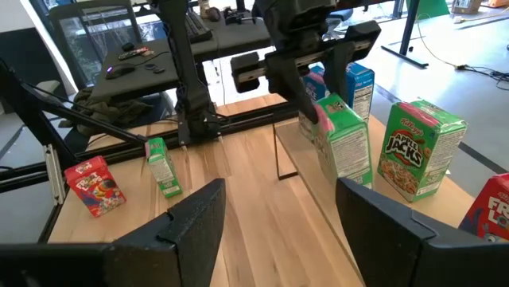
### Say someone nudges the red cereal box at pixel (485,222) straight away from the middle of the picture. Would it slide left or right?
right

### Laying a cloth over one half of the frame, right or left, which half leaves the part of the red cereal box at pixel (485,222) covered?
right

